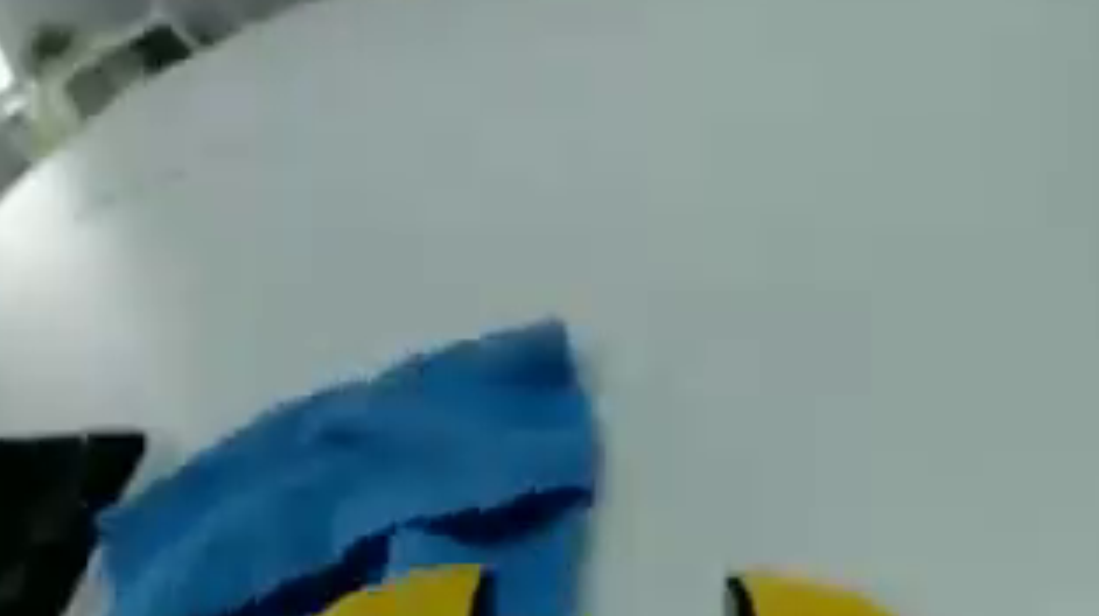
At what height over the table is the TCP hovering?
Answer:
1.5 inches
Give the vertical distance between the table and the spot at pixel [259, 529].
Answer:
0.7 inches
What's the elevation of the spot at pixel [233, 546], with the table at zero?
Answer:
0.7 inches
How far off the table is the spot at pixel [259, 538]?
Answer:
0.6 inches
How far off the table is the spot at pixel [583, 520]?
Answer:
0.0 inches
